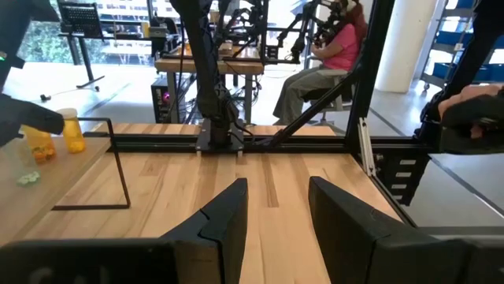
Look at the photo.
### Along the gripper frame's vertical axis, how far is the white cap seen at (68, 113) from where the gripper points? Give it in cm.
In the gripper's own frame, the vertical correction needed to align with the white cap seen at (68, 113) is 2.4 cm down.

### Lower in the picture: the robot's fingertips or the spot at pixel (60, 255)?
The spot at pixel (60, 255) is lower in the picture.

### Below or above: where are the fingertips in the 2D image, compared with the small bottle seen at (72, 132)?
The fingertips appear below the small bottle seen at (72, 132) in the 2D image.

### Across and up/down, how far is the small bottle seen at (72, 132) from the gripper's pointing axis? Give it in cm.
To center the small bottle seen at (72, 132) on the tool axis, the gripper moves 27.1 cm to the left and 5.3 cm down.

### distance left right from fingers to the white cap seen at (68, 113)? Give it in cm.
27.1 cm to the left to line up with the white cap seen at (68, 113).

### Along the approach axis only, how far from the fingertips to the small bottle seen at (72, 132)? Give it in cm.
Roughly 24.8 cm ahead of the tips.

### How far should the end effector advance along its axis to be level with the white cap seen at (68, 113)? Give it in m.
0.249 m ahead.

